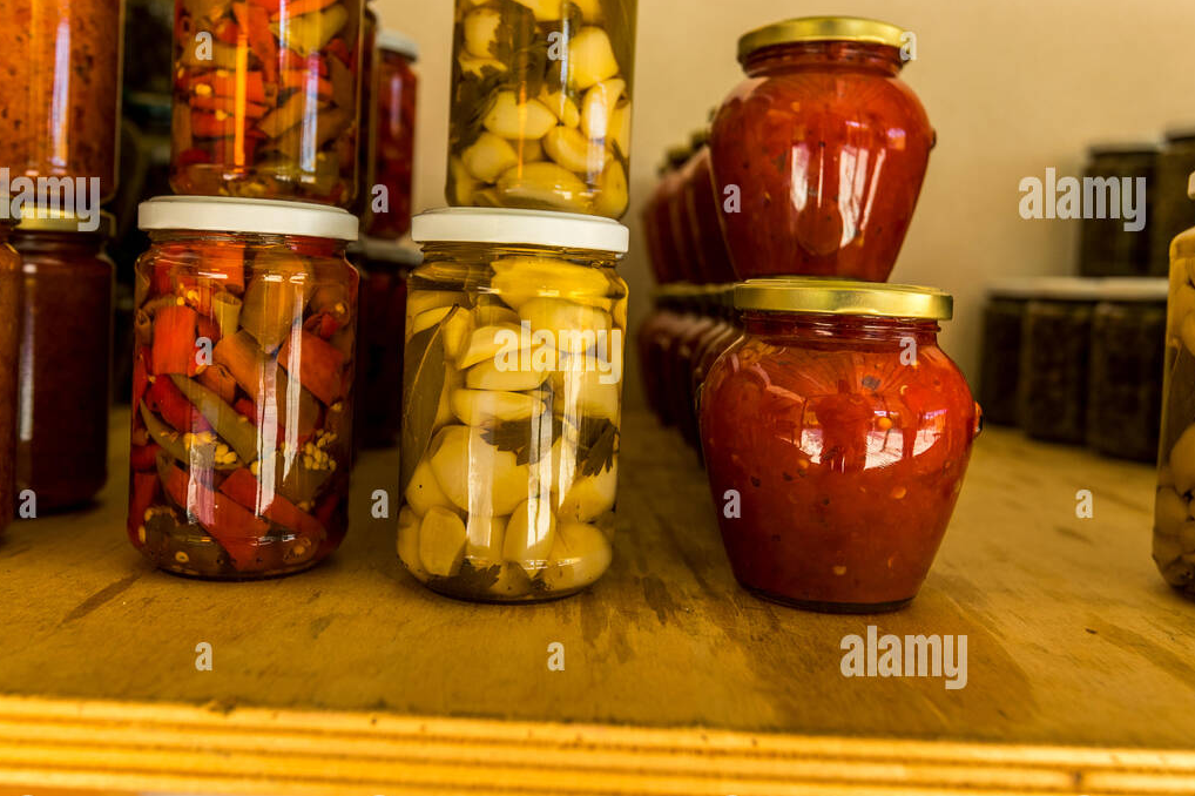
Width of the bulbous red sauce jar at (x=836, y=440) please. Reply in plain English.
That'd be about 10.4 cm.
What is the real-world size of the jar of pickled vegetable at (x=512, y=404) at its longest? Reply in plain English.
It's about 15.1 cm long.
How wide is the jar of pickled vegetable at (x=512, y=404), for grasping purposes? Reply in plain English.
8.3 cm
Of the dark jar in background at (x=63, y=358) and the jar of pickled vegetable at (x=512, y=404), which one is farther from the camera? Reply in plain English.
The dark jar in background is deeper.
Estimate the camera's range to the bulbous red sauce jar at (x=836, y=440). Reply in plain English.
Maybe 53.3 cm.
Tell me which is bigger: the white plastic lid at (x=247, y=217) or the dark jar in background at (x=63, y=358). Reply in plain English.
bigger is the dark jar in background
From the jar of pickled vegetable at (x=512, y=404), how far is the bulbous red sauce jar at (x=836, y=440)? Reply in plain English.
I'd say 12.3 cm.
